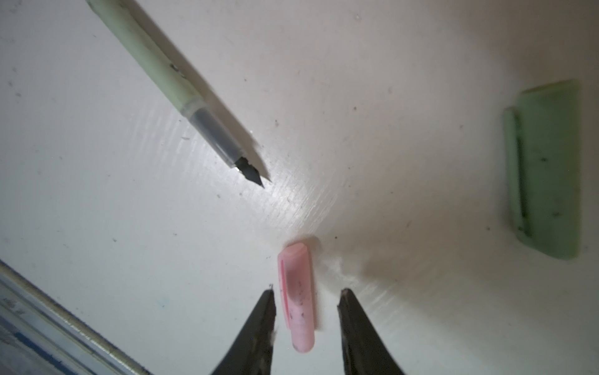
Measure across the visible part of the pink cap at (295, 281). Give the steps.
Actual span ≈ 5.8 cm
Edge pixels: (292, 243), (302, 352)
Span in pixels = √((302 - 292)² + (352 - 243)²) = 109 px
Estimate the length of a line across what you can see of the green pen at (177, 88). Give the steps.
Actual span ≈ 1.1 cm
Edge pixels: (167, 98), (188, 80)
Span in pixels = √((188 - 167)² + (98 - 80)²) = 28 px
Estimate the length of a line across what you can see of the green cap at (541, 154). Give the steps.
Actual span ≈ 5.6 cm
Edge pixels: (540, 86), (544, 253)
Span in pixels = √((544 - 540)² + (253 - 86)²) = 167 px
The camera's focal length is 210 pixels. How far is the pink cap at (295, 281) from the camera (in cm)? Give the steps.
Distance from the camera = focal length · actual span / span in pixels = 210 · 5.8 / 109 = 11.2 cm
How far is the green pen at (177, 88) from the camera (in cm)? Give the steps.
Distance from the camera = focal length · actual span / span in pixels = 210 · 1.1 / 28 = 8.3 cm
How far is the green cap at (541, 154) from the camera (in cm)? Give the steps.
Distance from the camera = focal length · actual span / span in pixels = 210 · 5.6 / 167 = 7.0 cm
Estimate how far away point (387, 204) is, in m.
0.093
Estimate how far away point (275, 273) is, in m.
0.116
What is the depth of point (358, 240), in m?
0.101
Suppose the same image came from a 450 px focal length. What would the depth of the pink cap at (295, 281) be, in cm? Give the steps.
Distance from the camera = focal length · actual span / span in pixels = 450 · 5.8 / 109 = 23.9 cm
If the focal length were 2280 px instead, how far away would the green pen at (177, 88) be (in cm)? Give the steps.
Distance from the camera = focal length · actual span / span in pixels = 2280 · 1.1 / 28 = 89.6 cm
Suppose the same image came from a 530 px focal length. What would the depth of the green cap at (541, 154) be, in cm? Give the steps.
Distance from the camera = focal length · actual span / span in pixels = 530 · 5.6 / 167 = 17.8 cm
